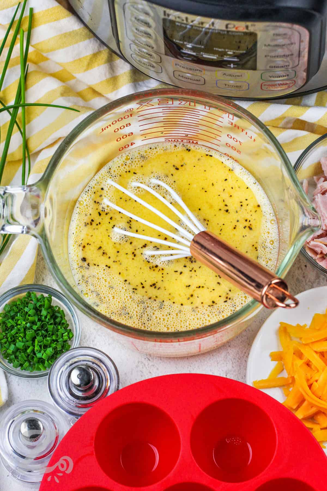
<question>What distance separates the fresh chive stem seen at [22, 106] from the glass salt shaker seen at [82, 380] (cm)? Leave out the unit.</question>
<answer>20.0</answer>
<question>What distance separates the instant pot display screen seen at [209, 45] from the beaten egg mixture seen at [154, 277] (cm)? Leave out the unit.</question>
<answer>15.1</answer>
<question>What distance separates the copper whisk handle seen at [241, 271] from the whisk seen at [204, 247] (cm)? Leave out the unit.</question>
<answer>3.5</answer>
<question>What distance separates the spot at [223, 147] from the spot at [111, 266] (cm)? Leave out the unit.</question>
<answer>11.6</answer>
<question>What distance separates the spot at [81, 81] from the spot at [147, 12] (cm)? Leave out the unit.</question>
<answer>14.6</answer>
